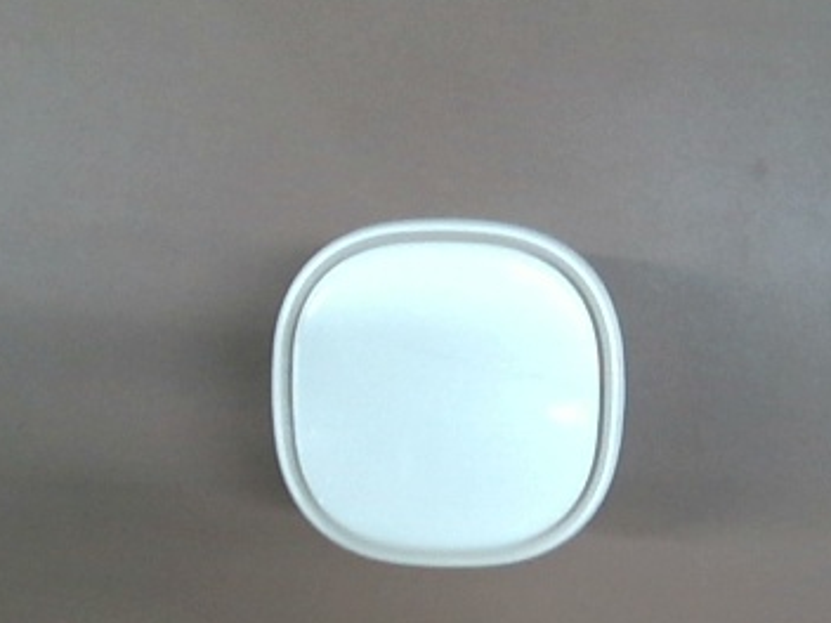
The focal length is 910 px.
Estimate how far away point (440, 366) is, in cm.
33.7
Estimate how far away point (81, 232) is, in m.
0.466
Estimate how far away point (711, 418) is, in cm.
47.7
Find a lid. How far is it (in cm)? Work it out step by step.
Location: (449, 392)
Endpoints: (272, 394), (624, 394)
Size in the image = 624 - 272 = 352 px
True size ~ 13.2 cm
Distance = focal length * true size / size in the image = 910 * 13.2 / 352 = 34.1 cm
